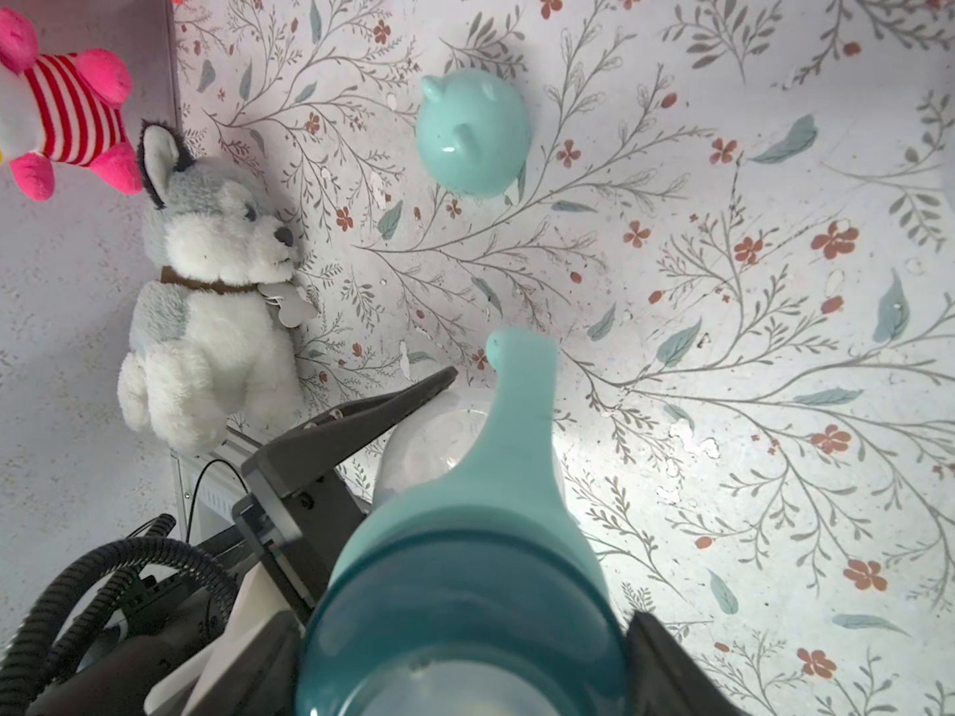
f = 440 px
Operator: Tell me how wide the cap at (473, 129) is. (Unit: mm) A rough figure will do. Say it as you would aloud.
Robot: seventy-one millimetres
Operator: I want to know how far the cap at (473, 129) is from the camera. (Unit: mm) A rough figure will do. Say it as you would aloud.
Robot: two hundred fifty-two millimetres
